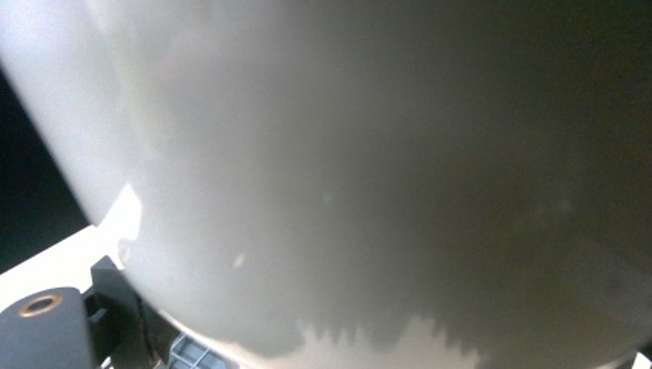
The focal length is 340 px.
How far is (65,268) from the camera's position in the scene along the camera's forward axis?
1.349 ft

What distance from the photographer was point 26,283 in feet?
1.28
